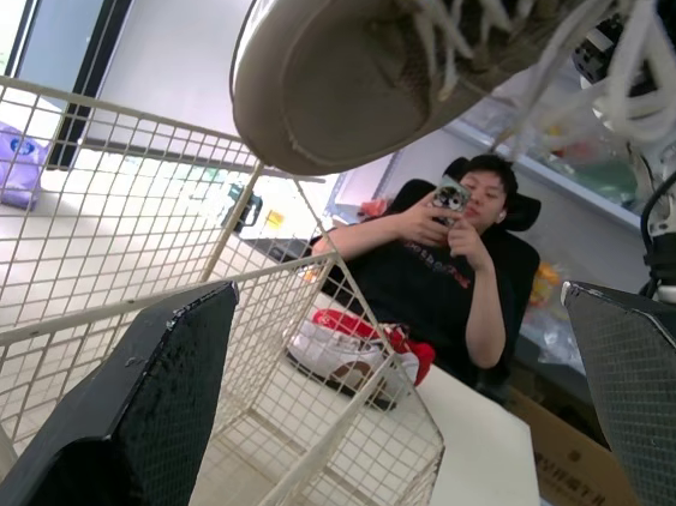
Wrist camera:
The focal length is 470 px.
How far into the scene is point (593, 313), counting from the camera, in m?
0.09 metres
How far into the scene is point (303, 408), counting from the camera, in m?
0.48 metres
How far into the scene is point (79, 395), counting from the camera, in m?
0.06 metres
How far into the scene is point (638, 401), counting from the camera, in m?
0.07 metres
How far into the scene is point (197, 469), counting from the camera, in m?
0.08 metres
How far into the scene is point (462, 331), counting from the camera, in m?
1.05 metres
